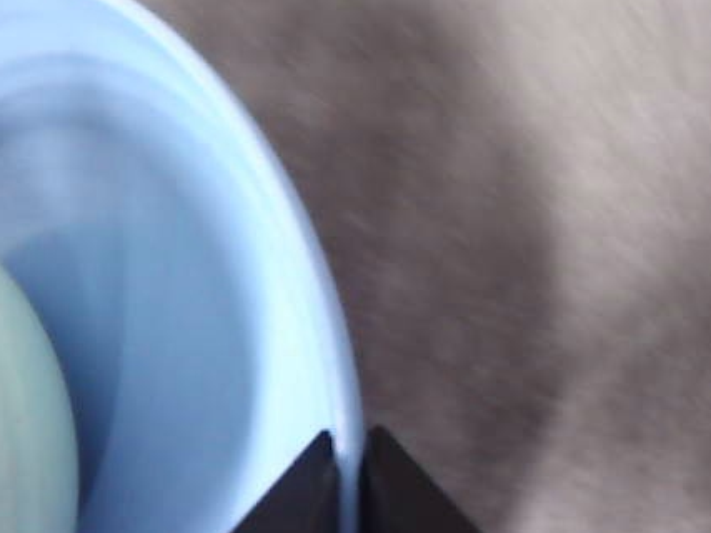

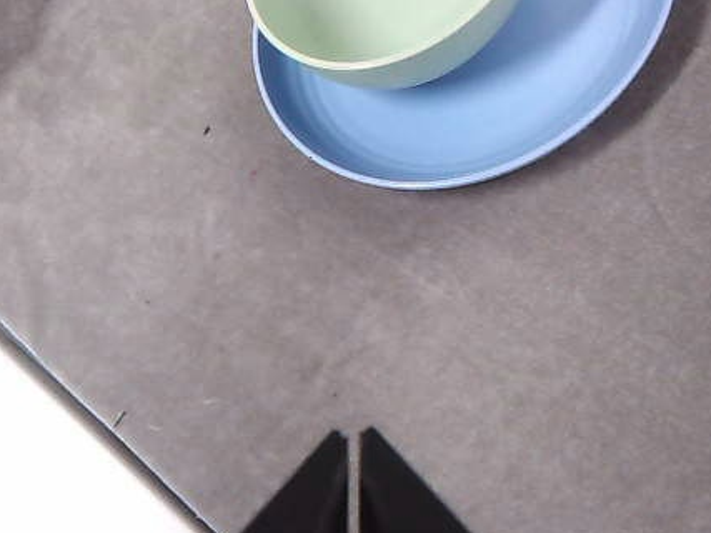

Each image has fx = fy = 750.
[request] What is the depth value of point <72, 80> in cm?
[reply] 45.7
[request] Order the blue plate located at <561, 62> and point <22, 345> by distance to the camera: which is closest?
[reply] blue plate located at <561, 62>
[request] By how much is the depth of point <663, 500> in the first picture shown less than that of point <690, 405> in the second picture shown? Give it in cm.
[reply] 15.4
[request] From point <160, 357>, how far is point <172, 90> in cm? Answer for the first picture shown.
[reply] 5.6
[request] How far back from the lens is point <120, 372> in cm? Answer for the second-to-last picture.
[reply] 16.6
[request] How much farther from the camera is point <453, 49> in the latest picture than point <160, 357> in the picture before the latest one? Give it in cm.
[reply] 16.4
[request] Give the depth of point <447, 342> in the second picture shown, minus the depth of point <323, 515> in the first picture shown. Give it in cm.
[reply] 23.1
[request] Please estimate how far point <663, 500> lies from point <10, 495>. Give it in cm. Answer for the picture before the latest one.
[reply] 10.9
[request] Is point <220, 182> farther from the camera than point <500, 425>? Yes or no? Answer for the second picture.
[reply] Yes.
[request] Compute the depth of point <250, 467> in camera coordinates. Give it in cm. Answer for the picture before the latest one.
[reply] 14.5
